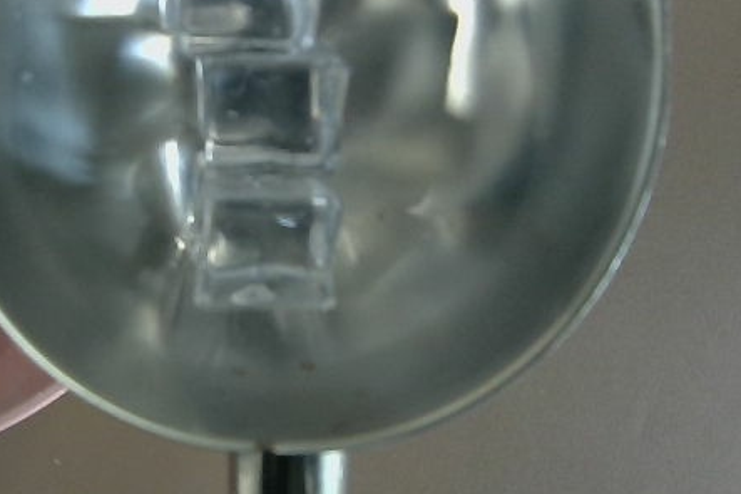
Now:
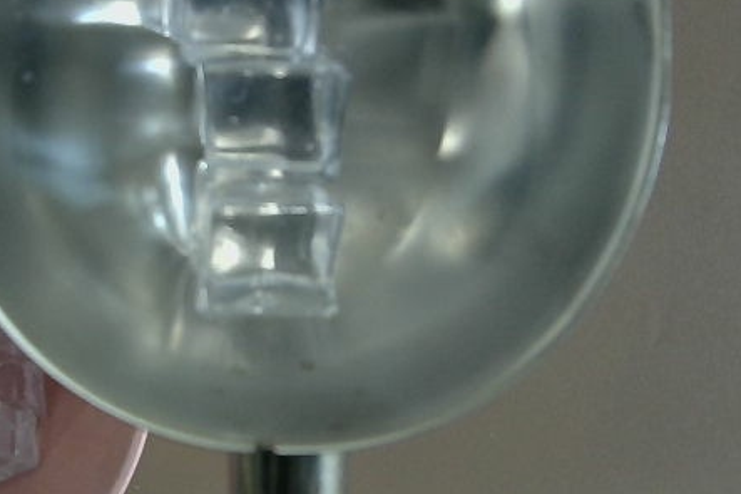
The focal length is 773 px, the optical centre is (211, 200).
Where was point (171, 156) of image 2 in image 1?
moved
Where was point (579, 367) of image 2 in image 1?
[559, 448]
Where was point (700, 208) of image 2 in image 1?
[696, 310]
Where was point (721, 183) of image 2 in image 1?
[718, 291]
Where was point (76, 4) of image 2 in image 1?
moved
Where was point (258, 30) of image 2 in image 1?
moved
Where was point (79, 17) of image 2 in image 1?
moved
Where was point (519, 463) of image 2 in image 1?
out of view
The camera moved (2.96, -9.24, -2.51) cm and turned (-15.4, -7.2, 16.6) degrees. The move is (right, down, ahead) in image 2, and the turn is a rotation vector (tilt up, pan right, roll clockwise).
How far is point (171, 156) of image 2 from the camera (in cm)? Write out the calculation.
Match in image 1: it moved, so can't triangulate
Estimated depth ≈ 11.1 cm
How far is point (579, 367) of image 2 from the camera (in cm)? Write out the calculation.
Match in image 1: (559, 448)
Lens distortion: small
Without the rotation = (559, 448) rotated by (15.4, 7.2, -16.6) degrees = (699, 118)
Shift in y = 118 - 367 = -249 px
Pixels from centre = 118 - 200 = -82 px
Depth = (focal length · move down - pixels from centre · move ahead) / shift = (773 · (-9.24) - (-82) · (-2.51)) / (-249) = (-7142.52 - 205.82) / (-249) = -7348.34 / (-249) = 29.5 cm
